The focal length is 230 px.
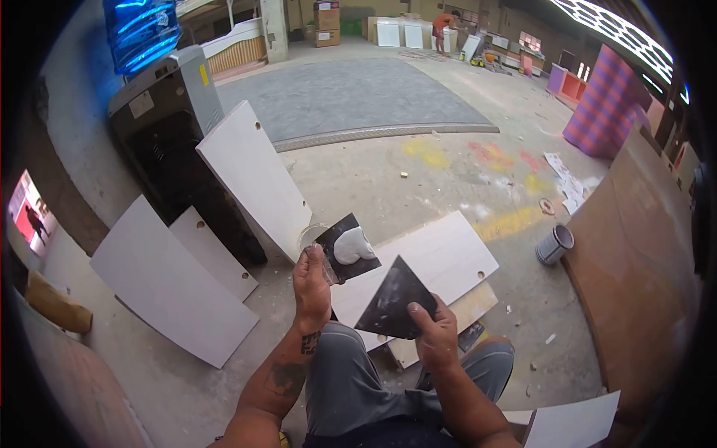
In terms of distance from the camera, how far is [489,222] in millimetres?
1151

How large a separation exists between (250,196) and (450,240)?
2.515 ft

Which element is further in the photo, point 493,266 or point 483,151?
point 483,151

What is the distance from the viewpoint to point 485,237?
1094mm

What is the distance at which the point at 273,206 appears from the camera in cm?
86.0

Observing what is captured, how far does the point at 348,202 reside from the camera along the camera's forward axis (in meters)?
1.249

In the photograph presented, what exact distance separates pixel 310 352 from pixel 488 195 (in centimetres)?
136.4

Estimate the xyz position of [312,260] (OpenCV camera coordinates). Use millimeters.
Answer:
(-75, 62, 353)

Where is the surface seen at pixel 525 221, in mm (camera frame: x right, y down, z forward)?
(1012, 6, 1141)

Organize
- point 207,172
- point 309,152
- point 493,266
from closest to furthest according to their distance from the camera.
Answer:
point 207,172, point 493,266, point 309,152

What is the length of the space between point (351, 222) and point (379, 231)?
2.008ft

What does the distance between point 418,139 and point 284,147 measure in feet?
3.282

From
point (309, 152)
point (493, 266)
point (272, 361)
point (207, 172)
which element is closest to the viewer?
point (272, 361)

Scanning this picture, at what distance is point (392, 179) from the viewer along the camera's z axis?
134.9 cm

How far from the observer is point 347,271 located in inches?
14.55

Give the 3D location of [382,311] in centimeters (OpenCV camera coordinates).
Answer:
(3.6, 14.6, 34.7)

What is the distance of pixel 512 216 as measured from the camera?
1.172 metres

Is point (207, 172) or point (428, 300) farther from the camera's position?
point (207, 172)

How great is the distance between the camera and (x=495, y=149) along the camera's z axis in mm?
1610

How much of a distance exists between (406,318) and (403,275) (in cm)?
7.1

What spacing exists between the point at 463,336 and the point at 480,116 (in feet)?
6.922

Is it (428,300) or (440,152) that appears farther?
(440,152)

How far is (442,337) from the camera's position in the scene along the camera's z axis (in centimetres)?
29.1
